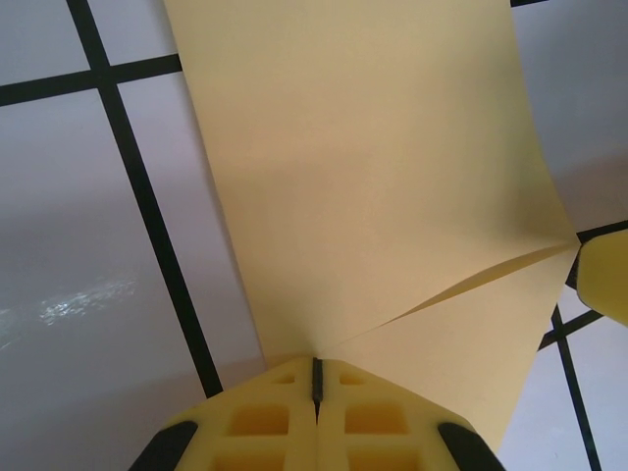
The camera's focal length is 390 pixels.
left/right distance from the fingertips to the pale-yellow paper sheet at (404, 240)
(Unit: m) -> 0.023 right
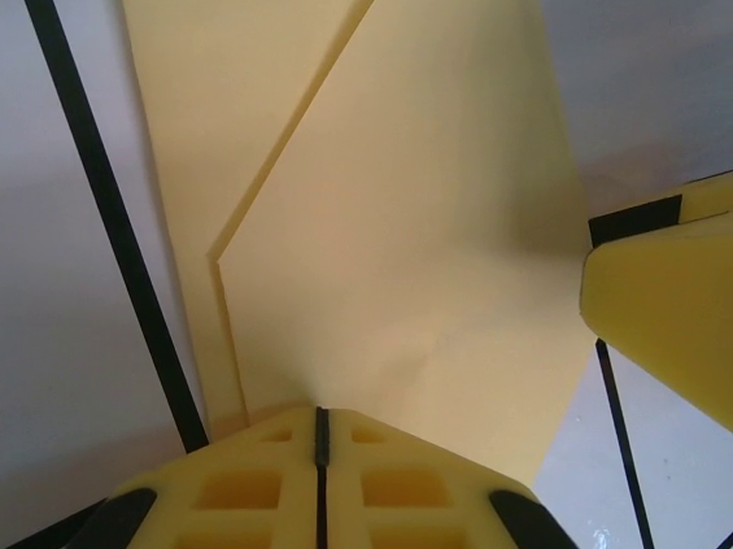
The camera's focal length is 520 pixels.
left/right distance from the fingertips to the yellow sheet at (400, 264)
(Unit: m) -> 0.016 right
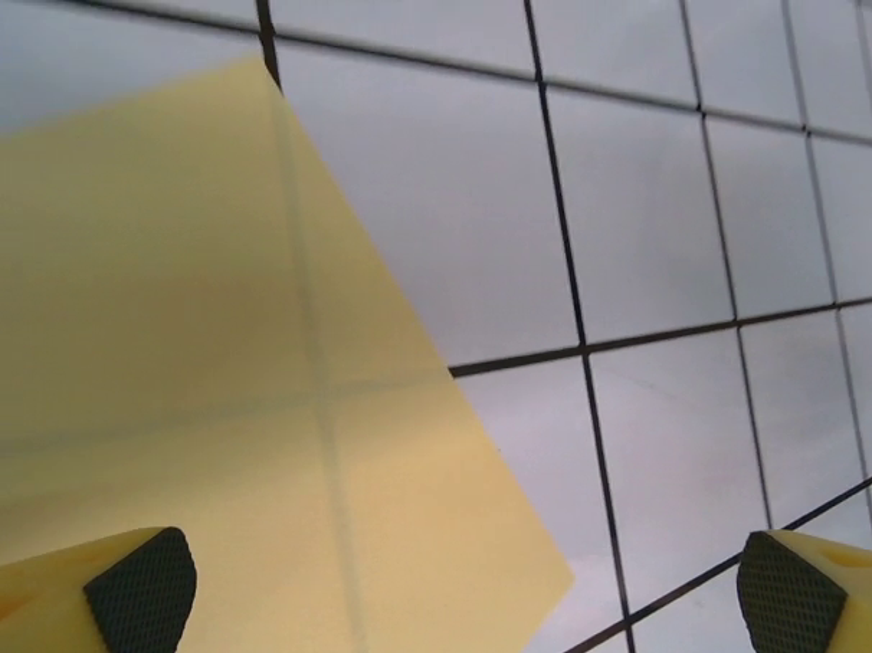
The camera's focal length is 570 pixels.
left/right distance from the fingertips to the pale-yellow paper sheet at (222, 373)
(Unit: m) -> 0.060 left
